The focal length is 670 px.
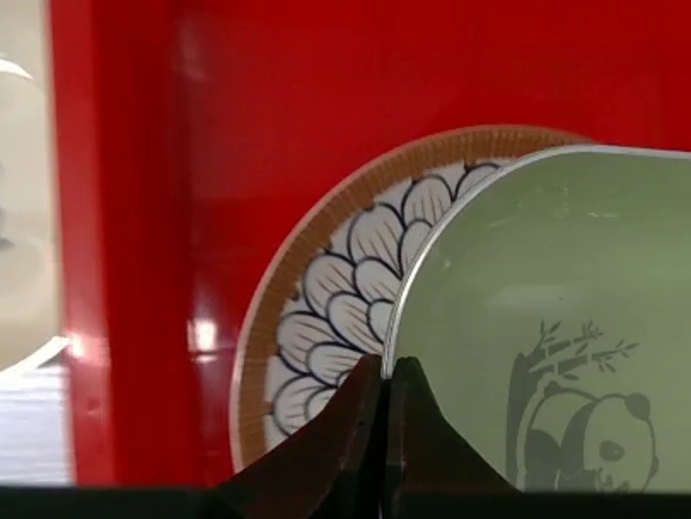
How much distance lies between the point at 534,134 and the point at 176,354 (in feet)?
0.512

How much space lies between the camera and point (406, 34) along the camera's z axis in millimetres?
277

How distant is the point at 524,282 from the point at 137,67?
150mm

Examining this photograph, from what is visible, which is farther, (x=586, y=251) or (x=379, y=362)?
(x=586, y=251)

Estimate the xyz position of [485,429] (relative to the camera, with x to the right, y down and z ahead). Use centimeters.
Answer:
(3.4, 4.2, 16.0)

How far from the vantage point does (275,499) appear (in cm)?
7.2

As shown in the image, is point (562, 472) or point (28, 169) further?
point (28, 169)

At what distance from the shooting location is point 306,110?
272 millimetres

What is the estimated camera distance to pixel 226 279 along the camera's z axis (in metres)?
0.266

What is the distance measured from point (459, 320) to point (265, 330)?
0.092 metres

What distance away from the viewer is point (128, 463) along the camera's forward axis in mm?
201

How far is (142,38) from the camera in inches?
9.40

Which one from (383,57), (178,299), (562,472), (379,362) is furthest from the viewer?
(383,57)

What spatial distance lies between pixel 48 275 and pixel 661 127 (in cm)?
26.0

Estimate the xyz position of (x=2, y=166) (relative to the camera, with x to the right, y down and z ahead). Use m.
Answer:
(-0.127, -0.034, 0.264)

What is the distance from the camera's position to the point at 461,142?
247mm

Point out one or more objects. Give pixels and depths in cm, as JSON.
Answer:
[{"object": "red bin", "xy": [113, 139], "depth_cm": 20.9}, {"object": "round plate", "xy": [316, 306], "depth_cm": 24.4}, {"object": "green plate", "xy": [659, 359], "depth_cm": 16.5}]

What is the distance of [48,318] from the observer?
10.34 inches
